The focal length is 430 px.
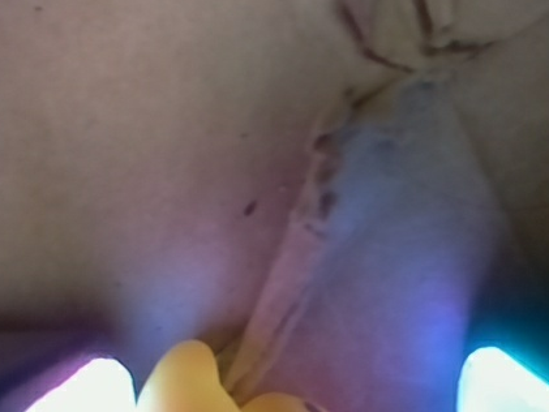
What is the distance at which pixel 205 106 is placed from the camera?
6.7 cm

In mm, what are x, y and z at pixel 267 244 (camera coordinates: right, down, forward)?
(-1, 6, 72)

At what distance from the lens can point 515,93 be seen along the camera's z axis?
0.066 metres

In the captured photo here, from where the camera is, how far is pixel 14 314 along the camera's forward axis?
76 mm

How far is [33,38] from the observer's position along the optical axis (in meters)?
0.062

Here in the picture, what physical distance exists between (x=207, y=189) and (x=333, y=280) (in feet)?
0.085

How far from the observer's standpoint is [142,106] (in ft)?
0.217

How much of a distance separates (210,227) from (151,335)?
2.3 cm

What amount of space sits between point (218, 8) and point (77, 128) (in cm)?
2.8

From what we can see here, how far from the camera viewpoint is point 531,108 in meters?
0.066

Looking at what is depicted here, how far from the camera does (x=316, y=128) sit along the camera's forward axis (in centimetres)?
6.8

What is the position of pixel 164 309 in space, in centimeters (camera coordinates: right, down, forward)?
(-1.9, 1.8, 7.6)

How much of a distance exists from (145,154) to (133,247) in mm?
16

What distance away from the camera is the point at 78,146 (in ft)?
0.221

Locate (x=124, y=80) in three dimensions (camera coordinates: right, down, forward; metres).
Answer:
(-0.023, -0.019, 0.065)

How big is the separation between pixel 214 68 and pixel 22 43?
29 millimetres

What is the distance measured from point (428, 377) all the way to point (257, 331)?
0.106 feet

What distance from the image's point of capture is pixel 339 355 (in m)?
0.076
